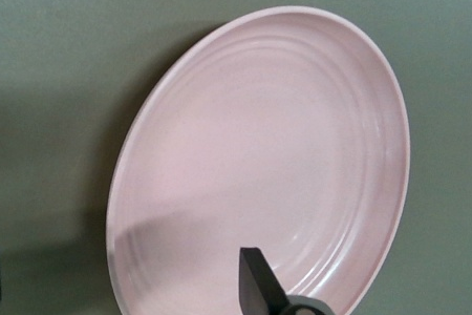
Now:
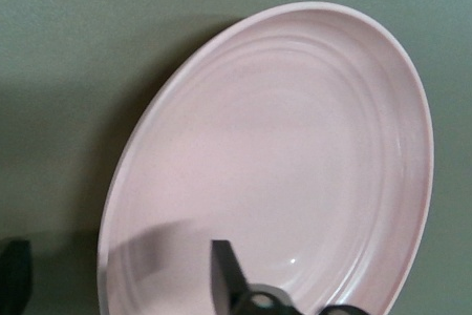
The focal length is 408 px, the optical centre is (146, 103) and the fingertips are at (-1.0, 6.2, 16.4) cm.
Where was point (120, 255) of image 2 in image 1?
[127, 238]
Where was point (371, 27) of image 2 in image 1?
[345, 27]
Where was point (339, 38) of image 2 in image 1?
[316, 36]
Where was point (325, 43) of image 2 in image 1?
[304, 41]
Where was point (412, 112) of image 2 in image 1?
[388, 99]
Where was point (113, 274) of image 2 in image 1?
[122, 256]
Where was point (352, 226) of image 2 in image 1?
[340, 203]
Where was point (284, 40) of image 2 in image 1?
[265, 40]
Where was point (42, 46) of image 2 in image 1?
[50, 58]
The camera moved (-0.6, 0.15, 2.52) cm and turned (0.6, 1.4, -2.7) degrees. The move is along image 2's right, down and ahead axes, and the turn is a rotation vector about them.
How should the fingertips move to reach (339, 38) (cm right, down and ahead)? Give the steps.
Same point in image 1: (316, 36)
Lens distortion: small
With the camera's turn undone = (316, 36) rotated by (-0.6, -1.4, 2.7) degrees = (307, 49)
Shift in x = 307 - 339 = -32 px
Pixels from centre = 307 - 146 = 161 px
Depth = (focal length · move right - pixels from centre · move ahead) / shift = (408 · (-0.6) - 161 · 2.52) / (-32) = (-244.8 - 405.72) / (-32) = -650.52 / (-32) = 20.3 cm
Right of the camera = (x - centre x) · depth / focal length = (339 - 146) · 20.3 / 408 = 9.6 cm
Down from the camera = (y - centre y) · depth / focal length = (38 - 103) · 20.3 / 408 = -3.2 cm
Offset = (right, down, depth) - fingertips = (9.6, -3.2, 20.3) - (-1.0, 6.2, 16.4) = (10.6, -9.4, 3.9) cm
Would the fingertips close on that exact spot? no
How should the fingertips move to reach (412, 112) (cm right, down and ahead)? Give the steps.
Same point in image 1: (388, 99)
Lens distortion: small
With the camera's turn undone = (388, 99) rotated by (-0.6, -1.4, 2.7) degrees = (375, 114)
Shift in x = 375 - 412 = -37 px
Pixels from centre = 375 - 146 = 229 px
Depth = (focal length · move right - pixels from centre · move ahead) / shift = (408 · (-0.6) - 229 · 2.52) / (-37) = (-244.8 - 577.08) / (-37) = -821.88 / (-37) = 22.2 cm
Right of the camera ≈ 14.7 cm
Down from the camera ≈ 0.5 cm
Offset = (right, down, depth) - fingertips = (14.7, 0.5, 22.2) - (-1.0, 6.2, 16.4) = (15.7, -5.7, 5.8) cm
Would the fingertips close on that exact spot? no
